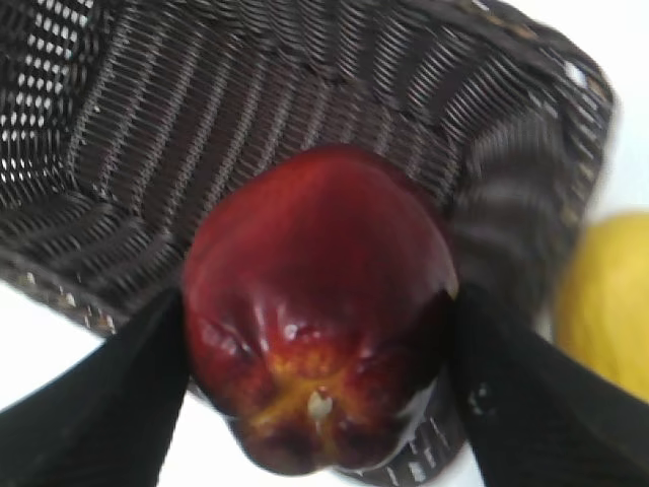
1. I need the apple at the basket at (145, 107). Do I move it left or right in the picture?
left
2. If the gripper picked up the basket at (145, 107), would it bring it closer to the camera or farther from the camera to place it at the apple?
closer
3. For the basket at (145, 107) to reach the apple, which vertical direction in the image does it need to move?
down
